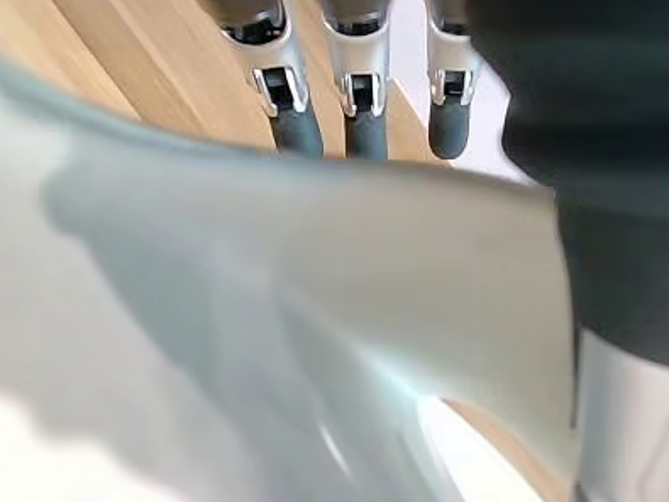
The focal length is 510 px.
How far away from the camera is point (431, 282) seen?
10.3 cm

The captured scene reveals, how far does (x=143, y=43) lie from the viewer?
0.483 feet

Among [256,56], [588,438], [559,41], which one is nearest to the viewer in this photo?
[559,41]

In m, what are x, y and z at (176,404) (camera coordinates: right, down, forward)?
(-0.042, 0.041, 0.141)

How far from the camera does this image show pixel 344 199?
0.116 metres

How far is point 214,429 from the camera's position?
0.464 feet

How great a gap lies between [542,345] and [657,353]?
3.3 cm

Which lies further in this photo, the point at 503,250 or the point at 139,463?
the point at 139,463

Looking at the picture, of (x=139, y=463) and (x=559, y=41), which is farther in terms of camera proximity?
(x=139, y=463)

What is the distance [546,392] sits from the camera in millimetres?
91

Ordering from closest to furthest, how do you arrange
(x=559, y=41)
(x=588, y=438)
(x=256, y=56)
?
1. (x=559, y=41)
2. (x=588, y=438)
3. (x=256, y=56)

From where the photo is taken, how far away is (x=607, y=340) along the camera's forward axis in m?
0.061

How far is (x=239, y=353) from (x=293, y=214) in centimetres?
4.4

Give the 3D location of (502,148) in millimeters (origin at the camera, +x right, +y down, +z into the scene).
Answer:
(21, -13, 61)

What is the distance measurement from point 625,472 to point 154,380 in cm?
11.6

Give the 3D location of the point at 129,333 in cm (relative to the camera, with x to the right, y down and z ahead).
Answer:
(-5.5, 2.2, 14.4)

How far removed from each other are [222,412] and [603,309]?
0.364 ft

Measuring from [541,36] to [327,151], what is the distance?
0.114m

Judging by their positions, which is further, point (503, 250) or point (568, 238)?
point (503, 250)

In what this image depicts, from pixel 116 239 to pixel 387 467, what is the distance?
0.101 metres

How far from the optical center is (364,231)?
0.367 feet

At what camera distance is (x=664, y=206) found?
1.90 inches

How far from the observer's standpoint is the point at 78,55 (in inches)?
5.68
